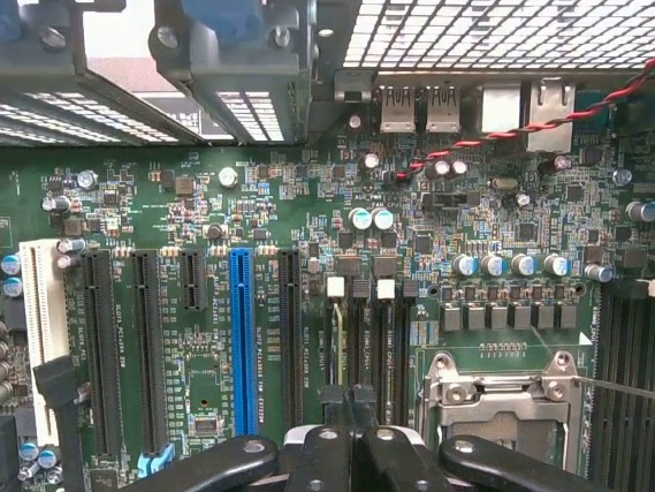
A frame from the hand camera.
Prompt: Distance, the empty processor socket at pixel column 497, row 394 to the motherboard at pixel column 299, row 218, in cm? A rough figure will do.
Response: 12 cm

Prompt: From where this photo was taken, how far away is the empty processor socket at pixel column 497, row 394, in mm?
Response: 204 mm

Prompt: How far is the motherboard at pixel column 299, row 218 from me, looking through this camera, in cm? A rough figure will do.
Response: 20 cm

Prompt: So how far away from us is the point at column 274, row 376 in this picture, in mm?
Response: 202 mm

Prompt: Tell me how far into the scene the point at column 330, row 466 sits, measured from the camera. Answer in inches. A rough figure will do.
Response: 4 in

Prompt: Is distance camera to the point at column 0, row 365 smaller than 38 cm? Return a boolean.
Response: true

